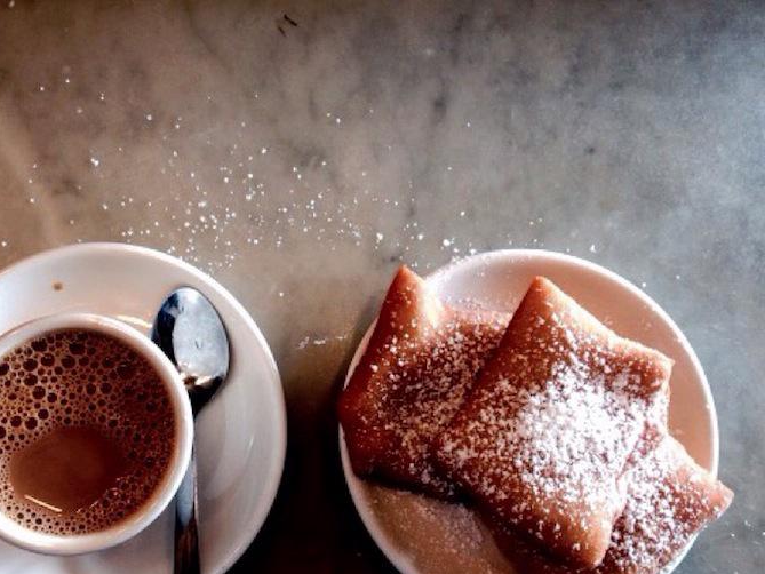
required jaw opening for the beignet at <556, 425> (cm) = 7.3
Distance (the metal spoon at <200, 380>, the coffee cup at <65, 431>) (cm) = 5.5
